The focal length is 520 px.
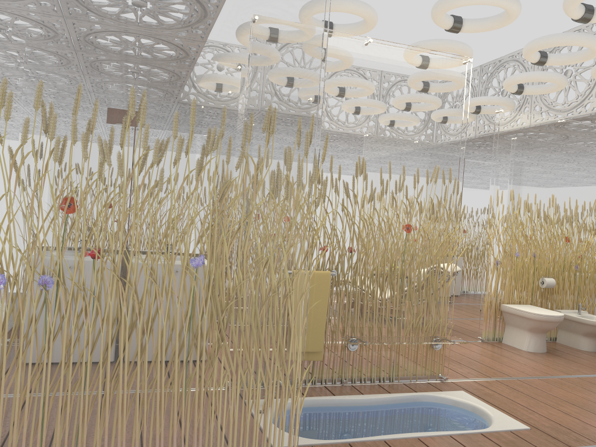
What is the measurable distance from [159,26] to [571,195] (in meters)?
5.47

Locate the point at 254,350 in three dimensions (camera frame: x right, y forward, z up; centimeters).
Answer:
(-20, 235, -58)

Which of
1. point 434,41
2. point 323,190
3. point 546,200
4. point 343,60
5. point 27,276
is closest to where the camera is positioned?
point 27,276

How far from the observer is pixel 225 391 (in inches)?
91.0

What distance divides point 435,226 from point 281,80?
2176 millimetres

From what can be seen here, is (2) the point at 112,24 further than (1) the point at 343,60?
No

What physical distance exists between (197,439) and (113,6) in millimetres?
1875

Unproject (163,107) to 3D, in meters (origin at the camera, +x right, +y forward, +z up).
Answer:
(-0.57, 2.19, 0.49)

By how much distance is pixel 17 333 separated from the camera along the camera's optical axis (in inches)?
80.4

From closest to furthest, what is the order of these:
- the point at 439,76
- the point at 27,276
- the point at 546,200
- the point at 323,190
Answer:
the point at 27,276
the point at 323,190
the point at 439,76
the point at 546,200

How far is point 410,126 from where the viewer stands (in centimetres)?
397

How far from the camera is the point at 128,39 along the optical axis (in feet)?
7.01

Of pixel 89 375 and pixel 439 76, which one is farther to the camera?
pixel 439 76

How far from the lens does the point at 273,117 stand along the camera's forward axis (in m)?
2.34

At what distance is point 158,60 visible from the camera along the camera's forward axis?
7.13ft

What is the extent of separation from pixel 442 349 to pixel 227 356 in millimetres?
2374

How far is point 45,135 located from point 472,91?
8.08 metres

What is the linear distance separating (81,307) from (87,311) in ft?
0.09

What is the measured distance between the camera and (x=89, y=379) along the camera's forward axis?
2129 mm

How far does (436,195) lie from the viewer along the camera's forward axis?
160 inches

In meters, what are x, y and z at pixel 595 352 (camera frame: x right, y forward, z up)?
(3.27, 5.66, -1.41)

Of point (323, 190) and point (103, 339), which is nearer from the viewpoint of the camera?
point (103, 339)

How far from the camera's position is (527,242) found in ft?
19.3
